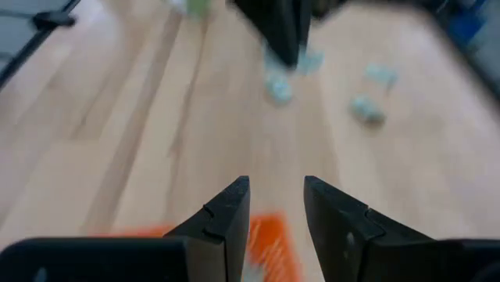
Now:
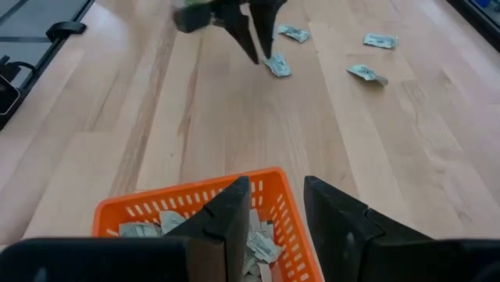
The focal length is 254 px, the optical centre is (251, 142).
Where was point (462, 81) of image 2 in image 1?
[455, 126]
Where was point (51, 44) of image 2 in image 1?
[33, 34]
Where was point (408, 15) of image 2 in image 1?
[407, 51]
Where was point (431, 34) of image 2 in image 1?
[428, 73]
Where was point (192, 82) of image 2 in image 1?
[188, 97]
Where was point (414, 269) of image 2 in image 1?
on the gripper
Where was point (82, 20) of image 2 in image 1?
[72, 11]
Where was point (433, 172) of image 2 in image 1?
[427, 220]
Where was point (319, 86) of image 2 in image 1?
[319, 116]
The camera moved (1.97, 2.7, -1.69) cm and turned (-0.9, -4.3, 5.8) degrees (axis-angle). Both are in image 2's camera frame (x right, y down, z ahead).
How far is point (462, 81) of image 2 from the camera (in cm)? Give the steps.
Match in image 1: (455, 126)
Lens distortion: small
Without the rotation = (455, 126) rotated by (0.9, 4.3, -5.8) degrees = (486, 98)
Shift in x = 486 - 462 = 24 px
Pixels from centre = 486 - 251 = 235 px
Depth = (focal length * move right - pixels from centre * move ahead) / shift = (254 * 1.97 - 235 * (-1.69)) / 24 = (500.38 - (-397.15)) / 24 = 897.53 / 24 = 37.4 cm
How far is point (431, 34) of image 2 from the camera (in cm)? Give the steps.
Match in image 1: (428, 73)
Lens distortion: small
Without the rotation = (428, 73) rotated by (0.9, 4.3, -5.8) degrees = (450, 45)
Shift in x = 450 - 431 = 19 px
Pixels from centre = 450 - 251 = 199 px
Depth = (focal length * move right - pixels from centre * move ahead) / shift = (254 * 1.97 - 199 * (-1.69)) / 19 = (500.38 - (-336.31)) / 19 = 836.69 / 19 = 44.0 cm
